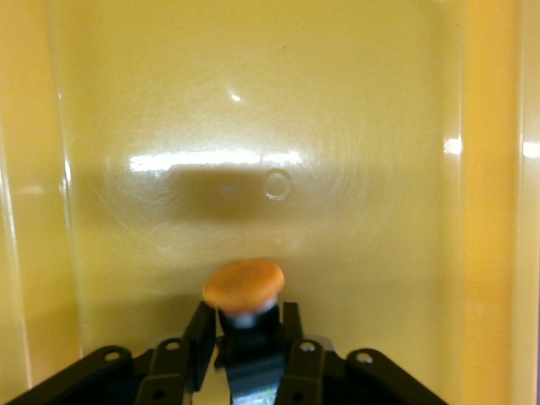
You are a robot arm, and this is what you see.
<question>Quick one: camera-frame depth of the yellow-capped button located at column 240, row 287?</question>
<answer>I'd say 15.4 cm.</answer>
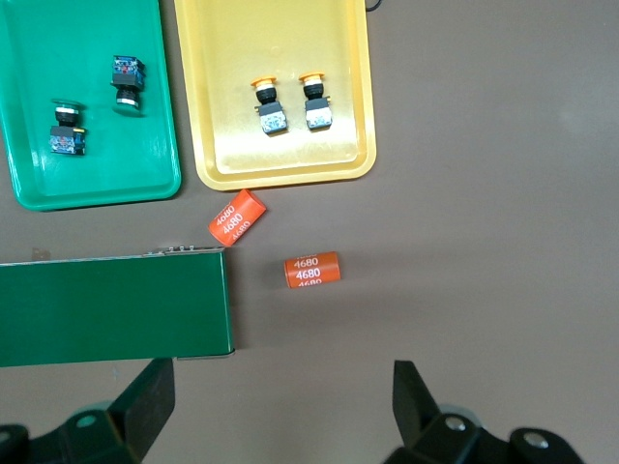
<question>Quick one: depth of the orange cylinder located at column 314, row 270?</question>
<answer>I'd say 55.5 cm.</answer>
